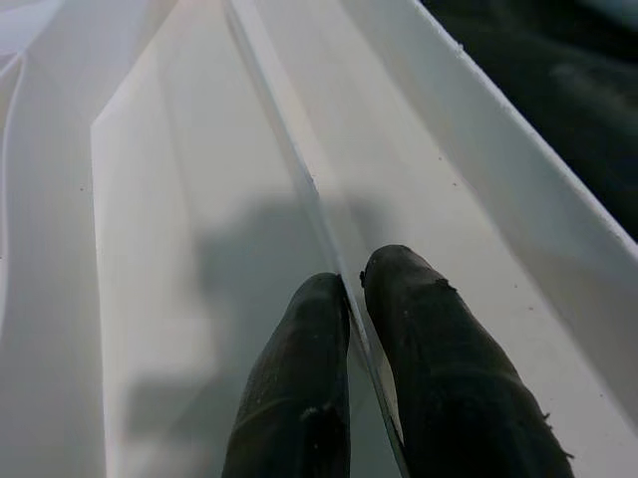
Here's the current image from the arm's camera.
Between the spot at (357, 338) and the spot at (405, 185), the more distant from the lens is the spot at (405, 185).
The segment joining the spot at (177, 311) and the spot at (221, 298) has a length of 16 millimeters.
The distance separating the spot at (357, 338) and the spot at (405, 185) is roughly 58 millimeters.
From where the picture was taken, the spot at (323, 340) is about 68 millimeters away.
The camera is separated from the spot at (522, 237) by 110 millimeters.
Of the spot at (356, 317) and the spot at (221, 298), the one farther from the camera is the spot at (221, 298).
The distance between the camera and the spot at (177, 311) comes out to 133 millimeters.
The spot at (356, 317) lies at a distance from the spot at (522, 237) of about 54 millimeters.
